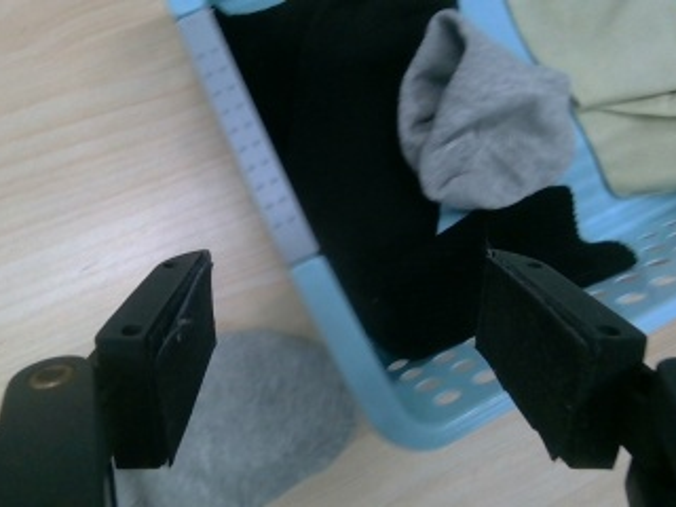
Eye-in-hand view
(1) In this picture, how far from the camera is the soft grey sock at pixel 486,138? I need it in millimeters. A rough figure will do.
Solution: Maybe 200 millimeters.
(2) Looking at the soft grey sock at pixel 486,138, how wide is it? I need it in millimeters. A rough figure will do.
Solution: Just about 83 millimeters.
